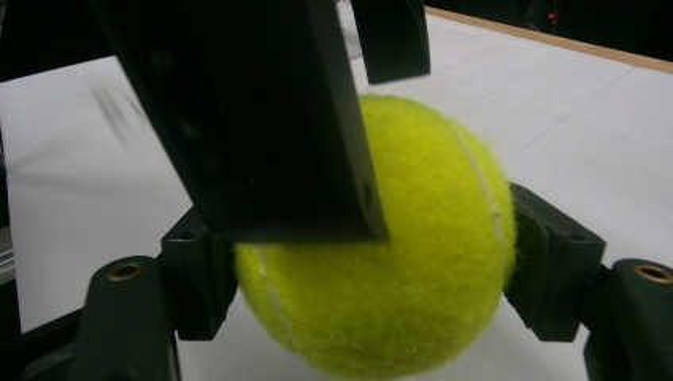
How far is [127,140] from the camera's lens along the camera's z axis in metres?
0.25

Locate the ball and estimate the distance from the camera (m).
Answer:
(397, 262), 0.051 m

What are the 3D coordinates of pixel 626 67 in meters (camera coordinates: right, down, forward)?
(0.281, -0.119, 0.332)

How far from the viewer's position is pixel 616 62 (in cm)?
34.1

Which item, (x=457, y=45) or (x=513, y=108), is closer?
(x=513, y=108)

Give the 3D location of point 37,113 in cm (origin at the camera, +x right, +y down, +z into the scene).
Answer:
(-24.7, -6.3, 28.3)

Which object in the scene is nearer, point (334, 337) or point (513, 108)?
point (334, 337)

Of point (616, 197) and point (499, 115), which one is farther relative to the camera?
point (499, 115)

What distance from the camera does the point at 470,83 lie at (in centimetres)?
31.1

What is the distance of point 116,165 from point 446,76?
28.2 cm

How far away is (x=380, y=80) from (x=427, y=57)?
0.02m

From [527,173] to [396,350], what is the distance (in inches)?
7.78

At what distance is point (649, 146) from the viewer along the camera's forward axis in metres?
0.23

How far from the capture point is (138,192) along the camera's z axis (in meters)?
0.21

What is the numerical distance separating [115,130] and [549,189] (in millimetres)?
303

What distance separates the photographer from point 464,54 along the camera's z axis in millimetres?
363

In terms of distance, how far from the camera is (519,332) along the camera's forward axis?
0.14 m

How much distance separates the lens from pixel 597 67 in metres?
0.33
